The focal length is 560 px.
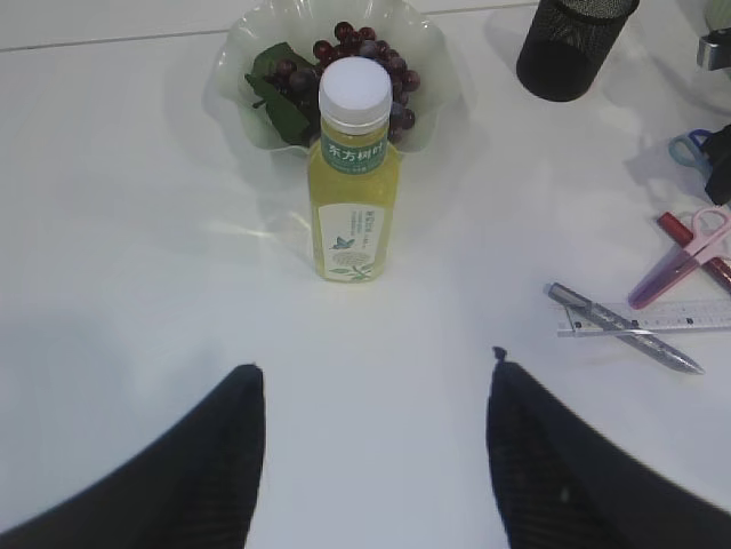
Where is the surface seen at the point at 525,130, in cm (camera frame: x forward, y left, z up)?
(56.0, -15.8, 12.4)

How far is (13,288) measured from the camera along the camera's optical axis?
1.507 feet

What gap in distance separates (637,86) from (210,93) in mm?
441

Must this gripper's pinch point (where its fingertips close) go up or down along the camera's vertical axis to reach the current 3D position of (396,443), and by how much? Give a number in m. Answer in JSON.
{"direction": "down", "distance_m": 0.108}

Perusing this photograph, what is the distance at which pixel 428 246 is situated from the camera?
1.625ft

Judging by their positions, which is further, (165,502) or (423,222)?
(423,222)

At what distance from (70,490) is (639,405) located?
42.3cm

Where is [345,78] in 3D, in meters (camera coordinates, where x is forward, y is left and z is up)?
(0.305, 0.011, 0.096)

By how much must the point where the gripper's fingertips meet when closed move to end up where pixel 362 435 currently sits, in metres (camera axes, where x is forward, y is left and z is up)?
(0.299, 0.005, -0.102)

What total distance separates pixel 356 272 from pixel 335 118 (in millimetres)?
171

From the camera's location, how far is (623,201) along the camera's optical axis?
0.53m

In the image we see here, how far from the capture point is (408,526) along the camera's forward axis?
0.39 m

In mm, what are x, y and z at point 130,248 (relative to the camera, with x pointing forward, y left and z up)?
(481, 201, 6)

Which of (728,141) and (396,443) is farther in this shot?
(728,141)

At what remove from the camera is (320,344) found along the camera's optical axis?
0.45 metres

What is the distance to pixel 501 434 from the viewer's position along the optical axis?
4.27 inches

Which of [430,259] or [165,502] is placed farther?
[430,259]

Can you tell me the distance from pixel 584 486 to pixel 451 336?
387mm

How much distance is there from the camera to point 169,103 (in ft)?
1.82

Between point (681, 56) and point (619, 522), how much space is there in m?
0.68

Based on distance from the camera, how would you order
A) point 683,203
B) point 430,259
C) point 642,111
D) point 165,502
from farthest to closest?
point 642,111 > point 683,203 > point 430,259 > point 165,502

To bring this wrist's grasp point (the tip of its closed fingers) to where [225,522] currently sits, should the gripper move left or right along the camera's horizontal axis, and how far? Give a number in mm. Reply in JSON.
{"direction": "left", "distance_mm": 25}

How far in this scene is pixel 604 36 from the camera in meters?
0.50

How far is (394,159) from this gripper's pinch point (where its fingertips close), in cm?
26.1

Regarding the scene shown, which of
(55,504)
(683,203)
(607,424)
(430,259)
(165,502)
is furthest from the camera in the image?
(683,203)

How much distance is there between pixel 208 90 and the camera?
1.848 feet

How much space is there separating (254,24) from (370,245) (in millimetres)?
271
